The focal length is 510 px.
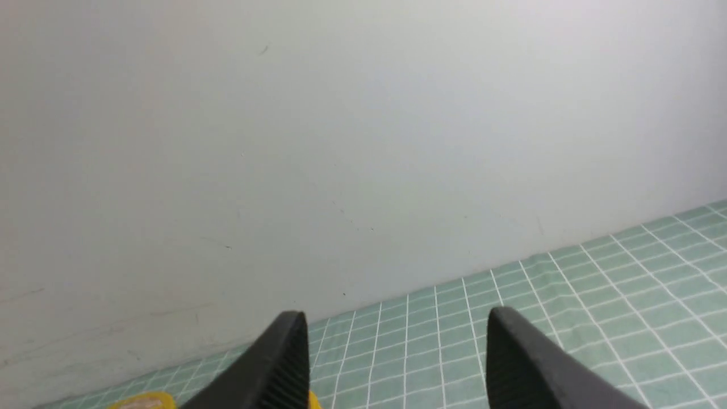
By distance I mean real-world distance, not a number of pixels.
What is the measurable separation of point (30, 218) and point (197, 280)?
0.302m

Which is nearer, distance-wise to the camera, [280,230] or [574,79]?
[574,79]

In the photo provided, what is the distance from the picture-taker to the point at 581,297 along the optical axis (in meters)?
0.657

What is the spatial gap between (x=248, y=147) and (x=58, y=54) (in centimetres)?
31.4

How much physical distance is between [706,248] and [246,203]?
666 millimetres

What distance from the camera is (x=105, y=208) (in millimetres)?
879

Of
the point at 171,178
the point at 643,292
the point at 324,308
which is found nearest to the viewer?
the point at 643,292

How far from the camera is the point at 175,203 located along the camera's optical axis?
865 millimetres

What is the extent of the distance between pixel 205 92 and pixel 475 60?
408 mm

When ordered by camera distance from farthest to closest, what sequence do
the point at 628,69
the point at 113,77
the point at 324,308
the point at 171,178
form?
the point at 324,308 > the point at 171,178 > the point at 113,77 > the point at 628,69

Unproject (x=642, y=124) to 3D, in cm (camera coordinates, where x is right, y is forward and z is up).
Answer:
(39.1, 75.6, 13.1)

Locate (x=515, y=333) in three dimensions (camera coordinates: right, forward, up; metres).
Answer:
(0.027, 0.100, -0.023)

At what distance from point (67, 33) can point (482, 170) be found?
0.659 meters

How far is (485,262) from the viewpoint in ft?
2.797

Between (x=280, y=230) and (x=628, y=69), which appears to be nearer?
(x=628, y=69)

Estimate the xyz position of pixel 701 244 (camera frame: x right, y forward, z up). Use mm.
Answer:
(422, 667, -40)

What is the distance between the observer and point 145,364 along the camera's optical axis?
986mm

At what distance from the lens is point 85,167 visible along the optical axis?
852mm

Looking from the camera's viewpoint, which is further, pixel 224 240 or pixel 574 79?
pixel 224 240

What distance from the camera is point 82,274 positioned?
3.050 ft

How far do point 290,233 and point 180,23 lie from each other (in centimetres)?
35.8

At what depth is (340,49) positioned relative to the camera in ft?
2.465

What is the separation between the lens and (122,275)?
3.031 feet
